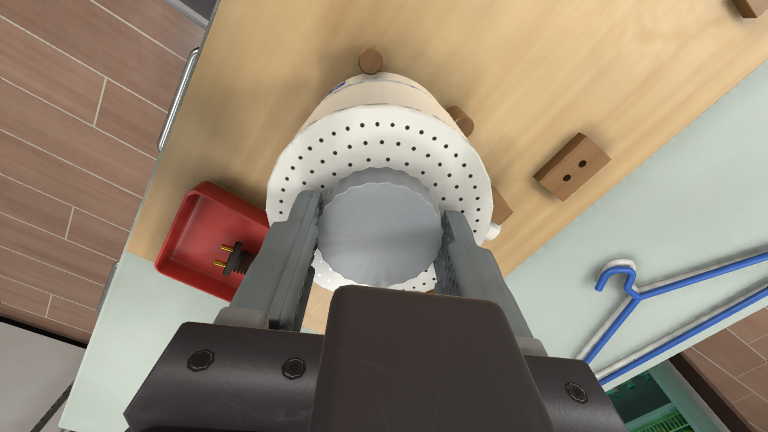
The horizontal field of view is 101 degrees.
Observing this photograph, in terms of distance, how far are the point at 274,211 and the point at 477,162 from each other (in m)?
0.100

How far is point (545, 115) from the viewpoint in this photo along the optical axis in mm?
259

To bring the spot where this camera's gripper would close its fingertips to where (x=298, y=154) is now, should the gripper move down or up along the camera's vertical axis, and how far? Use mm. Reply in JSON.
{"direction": "up", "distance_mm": 32}

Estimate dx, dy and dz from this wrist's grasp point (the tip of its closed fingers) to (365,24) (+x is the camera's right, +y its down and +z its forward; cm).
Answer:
(-1.1, -14.0, 6.6)

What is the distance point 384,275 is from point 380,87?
98 mm

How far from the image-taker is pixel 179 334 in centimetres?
6.5

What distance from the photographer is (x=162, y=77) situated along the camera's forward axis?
104.2 cm

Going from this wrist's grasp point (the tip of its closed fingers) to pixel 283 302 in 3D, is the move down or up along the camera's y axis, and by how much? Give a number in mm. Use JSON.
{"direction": "down", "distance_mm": 20}

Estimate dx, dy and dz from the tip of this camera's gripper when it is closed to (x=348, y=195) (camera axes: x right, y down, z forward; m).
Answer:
(-0.013, -0.013, -0.024)

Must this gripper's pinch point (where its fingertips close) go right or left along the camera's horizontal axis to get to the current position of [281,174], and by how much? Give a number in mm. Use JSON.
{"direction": "left", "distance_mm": 45}

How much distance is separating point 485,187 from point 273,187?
10.1cm

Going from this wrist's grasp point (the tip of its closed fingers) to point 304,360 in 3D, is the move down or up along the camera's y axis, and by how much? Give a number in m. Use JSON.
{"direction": "down", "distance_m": 0.026}

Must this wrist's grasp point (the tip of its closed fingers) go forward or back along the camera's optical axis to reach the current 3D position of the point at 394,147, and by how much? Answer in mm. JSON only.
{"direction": "back", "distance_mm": 18}

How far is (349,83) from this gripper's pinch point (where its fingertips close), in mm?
101

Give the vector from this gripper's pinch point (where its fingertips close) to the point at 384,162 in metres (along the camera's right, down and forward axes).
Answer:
(0.002, -0.028, -0.015)

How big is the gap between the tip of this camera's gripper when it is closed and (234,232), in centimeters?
20.9

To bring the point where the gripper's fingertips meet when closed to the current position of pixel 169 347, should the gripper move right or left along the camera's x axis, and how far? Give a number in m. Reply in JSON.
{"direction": "left", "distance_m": 0.040}

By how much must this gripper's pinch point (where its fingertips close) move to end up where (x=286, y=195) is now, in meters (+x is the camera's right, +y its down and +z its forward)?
(-0.045, -0.014, -0.006)

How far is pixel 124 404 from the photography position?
1.651ft

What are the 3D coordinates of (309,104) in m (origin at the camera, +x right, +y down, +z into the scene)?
(-0.059, -0.089, 0.252)
